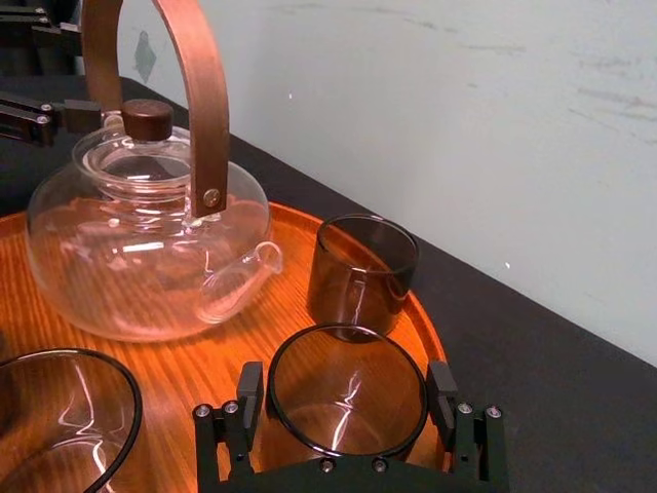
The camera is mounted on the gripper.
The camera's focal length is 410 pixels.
What's the range from the camera to point (508, 370)? 270 millimeters
Is distance camera to point (376, 289) smaller than 100 millimeters? No
Which one's nearer, point (576, 332) or point (94, 255)? Point (94, 255)
Tell me the distance from the viewpoint to point (202, 233). 212 millimeters
Need depth of point (97, 155) from the camera. 217 millimeters
